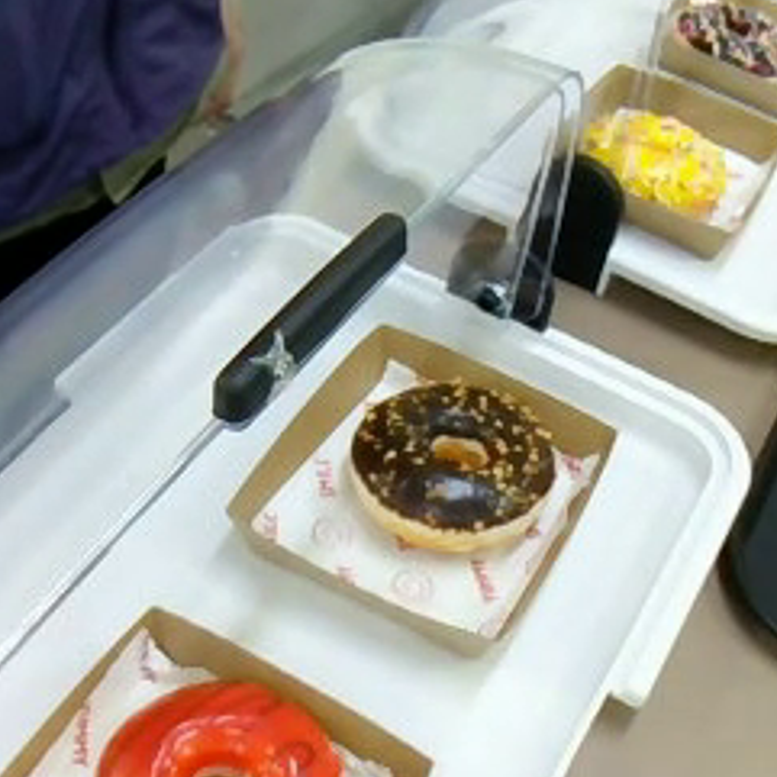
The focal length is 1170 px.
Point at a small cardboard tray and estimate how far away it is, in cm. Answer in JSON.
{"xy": [581, 436], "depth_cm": 55.6}
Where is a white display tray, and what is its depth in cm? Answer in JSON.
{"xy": [775, 285], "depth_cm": 66.2}
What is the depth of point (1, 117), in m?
0.567
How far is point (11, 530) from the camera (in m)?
0.509
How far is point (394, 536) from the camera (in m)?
0.508
